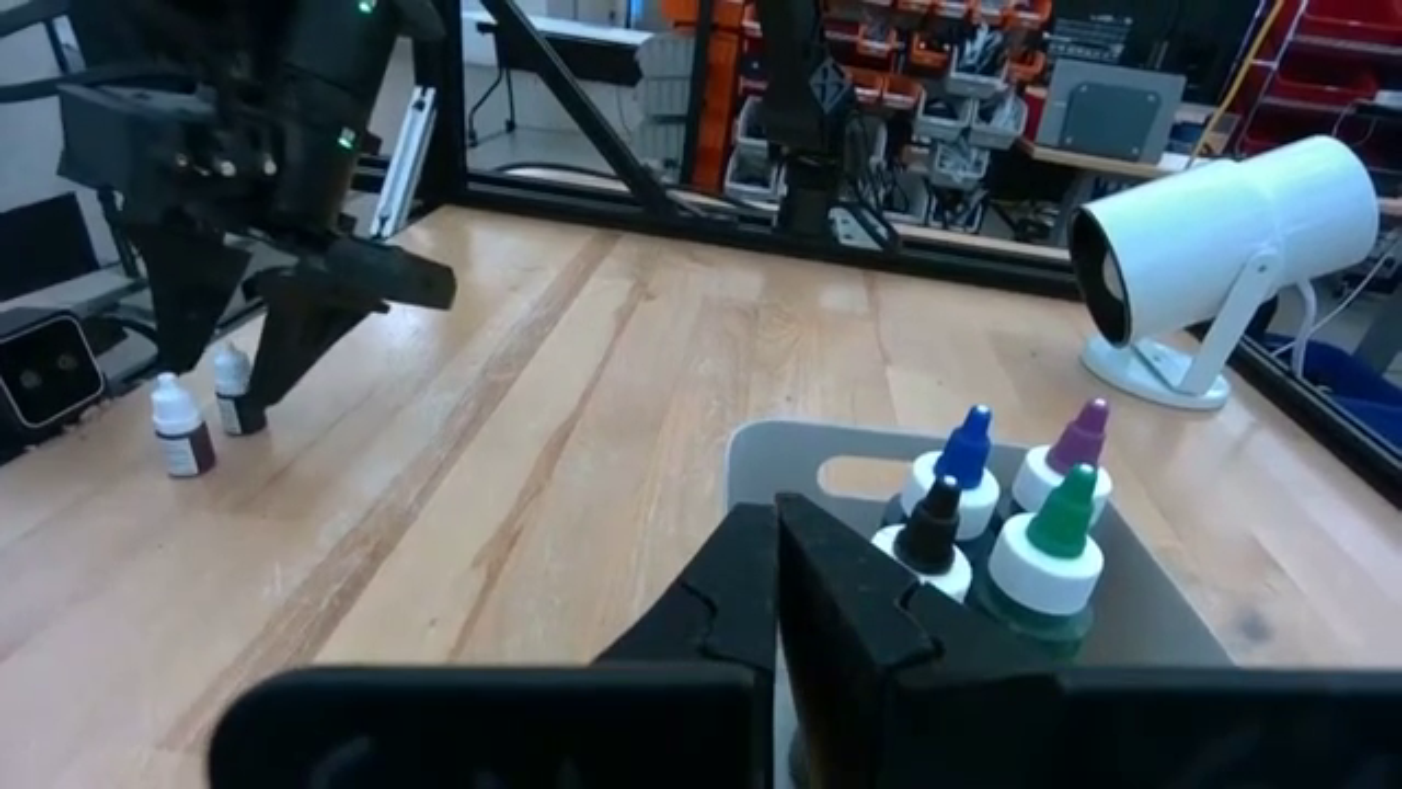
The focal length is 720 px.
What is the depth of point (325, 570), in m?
0.285
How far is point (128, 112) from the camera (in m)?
0.261
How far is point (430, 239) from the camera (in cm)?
61.5
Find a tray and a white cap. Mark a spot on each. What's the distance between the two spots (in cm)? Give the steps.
Tray: pixel (1151, 632), depth ≈ 22.4 cm
White cap: pixel (178, 419), depth ≈ 30.5 cm
Offset in the image plane ≈ 37.4 cm
Depth offset = 30.5 - 22.4 = 8.1 cm
Distance = sqrt(offset in the image plane^2 + depth offset^2) = sqrt(37.4^2 + 8.1^2) = 38.3 cm
